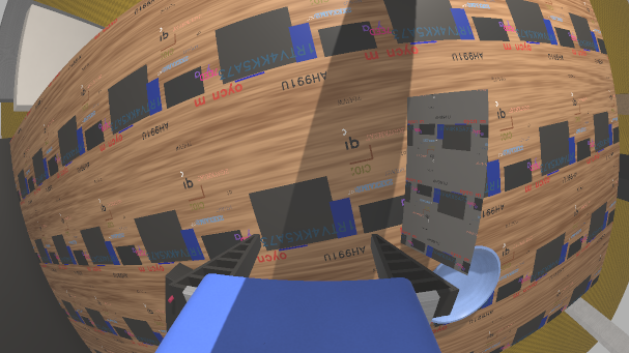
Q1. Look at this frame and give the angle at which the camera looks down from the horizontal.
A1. 79°

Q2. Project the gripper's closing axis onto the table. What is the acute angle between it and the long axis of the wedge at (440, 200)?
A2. 90°

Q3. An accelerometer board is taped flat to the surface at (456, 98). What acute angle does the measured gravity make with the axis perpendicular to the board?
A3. 62°

